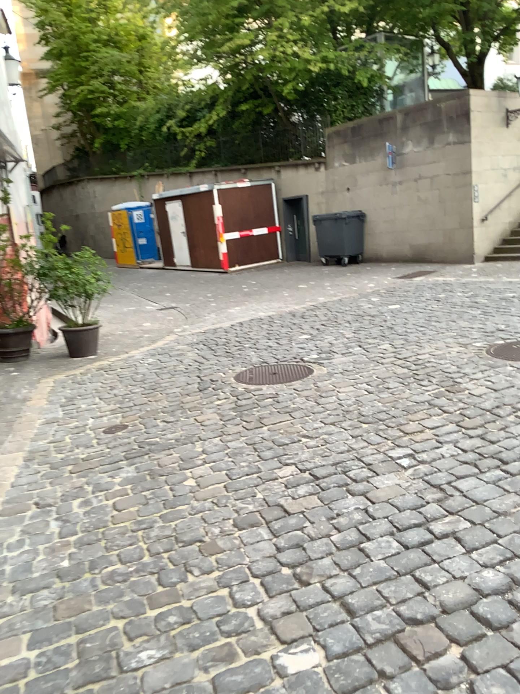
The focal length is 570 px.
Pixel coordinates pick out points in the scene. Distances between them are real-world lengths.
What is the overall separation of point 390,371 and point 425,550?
256 centimetres

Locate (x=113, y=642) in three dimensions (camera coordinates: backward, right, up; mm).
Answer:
(-2021, -518, -1045)

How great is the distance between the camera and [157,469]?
3.38 m

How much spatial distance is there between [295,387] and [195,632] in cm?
277

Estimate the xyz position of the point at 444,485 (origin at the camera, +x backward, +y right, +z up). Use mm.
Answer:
(-2842, 905, -693)

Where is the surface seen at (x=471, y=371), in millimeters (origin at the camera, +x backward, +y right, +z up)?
(-4551, 1664, -209)

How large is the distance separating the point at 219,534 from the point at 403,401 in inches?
76.4

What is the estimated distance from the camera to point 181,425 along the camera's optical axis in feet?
13.4

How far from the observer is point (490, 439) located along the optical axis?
10.8 feet

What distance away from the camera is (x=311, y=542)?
249cm

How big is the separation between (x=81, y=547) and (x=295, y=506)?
1.01 meters

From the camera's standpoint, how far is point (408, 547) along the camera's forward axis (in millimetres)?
2375

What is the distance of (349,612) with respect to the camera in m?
2.04

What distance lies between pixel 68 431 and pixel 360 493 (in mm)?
2325

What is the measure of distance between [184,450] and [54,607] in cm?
147

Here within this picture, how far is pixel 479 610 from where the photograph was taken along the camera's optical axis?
1.99 meters

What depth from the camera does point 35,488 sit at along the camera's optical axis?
3285mm

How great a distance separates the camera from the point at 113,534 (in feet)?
8.90
